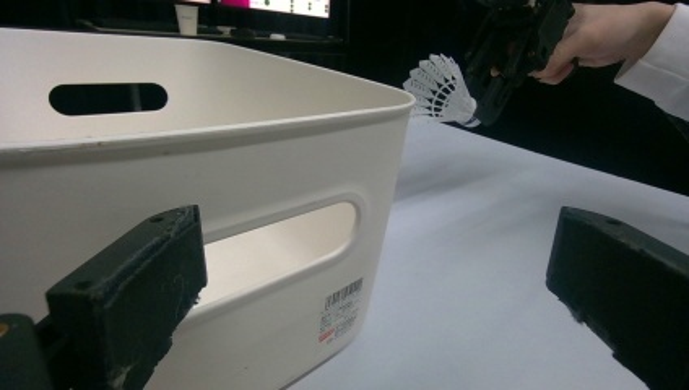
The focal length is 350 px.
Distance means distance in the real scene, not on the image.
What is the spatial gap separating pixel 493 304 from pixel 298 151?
0.715 feet

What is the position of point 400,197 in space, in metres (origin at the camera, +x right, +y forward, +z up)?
(0.065, 0.411, -0.002)

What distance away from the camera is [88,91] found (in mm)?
1079

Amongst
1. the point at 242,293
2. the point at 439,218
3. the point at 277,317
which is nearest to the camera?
the point at 242,293

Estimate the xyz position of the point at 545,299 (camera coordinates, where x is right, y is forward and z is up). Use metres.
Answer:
(0.159, 0.278, -0.083)

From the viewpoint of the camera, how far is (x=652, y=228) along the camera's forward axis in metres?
0.412

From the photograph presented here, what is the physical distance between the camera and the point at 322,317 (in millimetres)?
181

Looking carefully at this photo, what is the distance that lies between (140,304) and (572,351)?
271 millimetres

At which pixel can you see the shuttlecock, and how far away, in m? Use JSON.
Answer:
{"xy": [441, 90], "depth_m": 0.313}

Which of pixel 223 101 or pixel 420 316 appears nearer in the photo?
pixel 420 316

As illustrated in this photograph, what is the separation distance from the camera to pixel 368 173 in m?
0.156

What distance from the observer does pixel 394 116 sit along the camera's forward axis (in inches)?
5.92

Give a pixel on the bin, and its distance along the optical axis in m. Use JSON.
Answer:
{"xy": [268, 244], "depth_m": 0.304}

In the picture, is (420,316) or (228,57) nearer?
(420,316)

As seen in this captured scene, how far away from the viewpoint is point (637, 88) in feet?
1.221

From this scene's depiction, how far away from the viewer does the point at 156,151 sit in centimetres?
9.2

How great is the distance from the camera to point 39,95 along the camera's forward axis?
268mm

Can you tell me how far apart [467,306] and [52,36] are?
14.54 inches

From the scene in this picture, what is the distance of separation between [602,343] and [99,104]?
4.417ft
